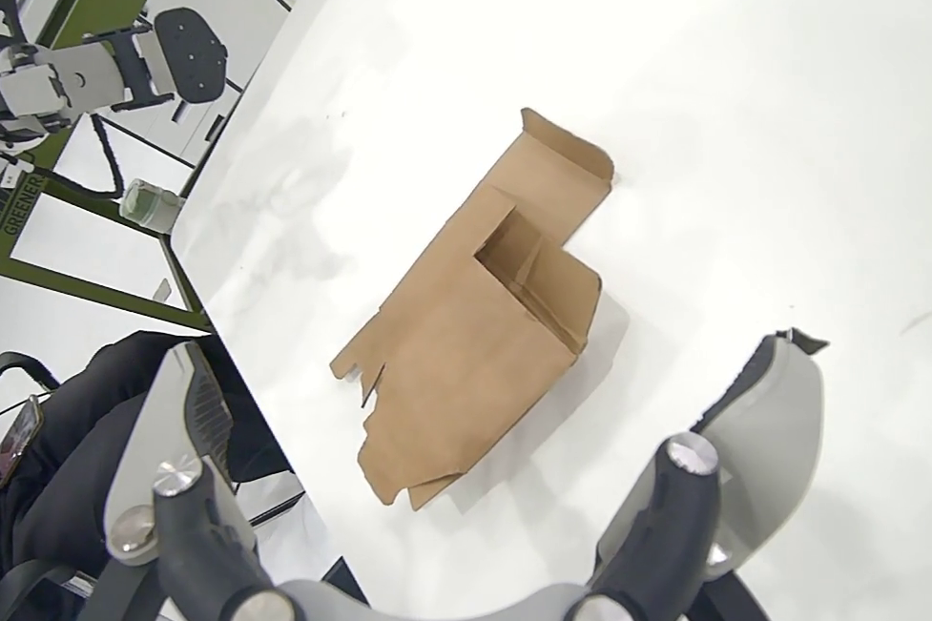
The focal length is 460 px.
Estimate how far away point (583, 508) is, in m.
0.23
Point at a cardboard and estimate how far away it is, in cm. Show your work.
Pixel: (490, 315)
Edges: (366, 476), (608, 157)
Span in the image = √((608 − 366)² + (476 − 157)²) = 400 px
True span ≈ 22.7 cm
Depth = focal length × true span / span in the image = 460 × 22.7 / 400 = 26.1 cm
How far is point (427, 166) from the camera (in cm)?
35.3
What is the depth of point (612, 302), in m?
0.25
